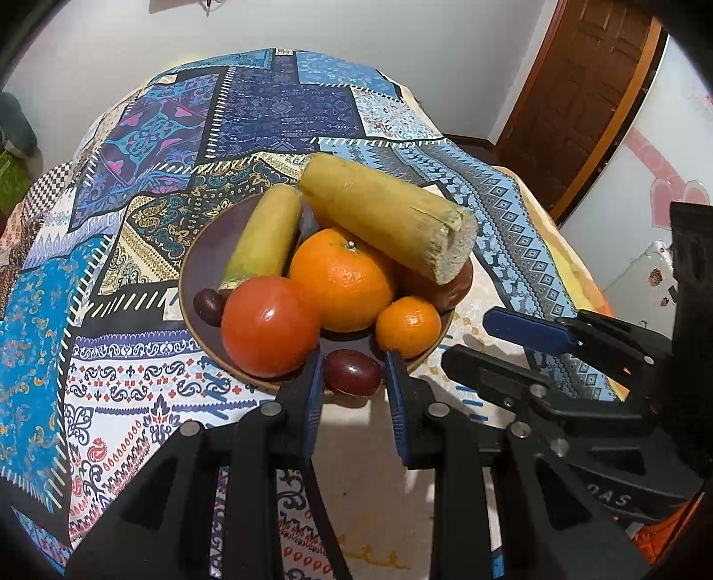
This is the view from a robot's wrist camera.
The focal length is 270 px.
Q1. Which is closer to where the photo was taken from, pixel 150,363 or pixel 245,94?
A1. pixel 150,363

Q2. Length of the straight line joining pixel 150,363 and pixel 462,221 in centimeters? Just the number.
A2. 19

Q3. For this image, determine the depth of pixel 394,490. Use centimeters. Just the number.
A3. 11

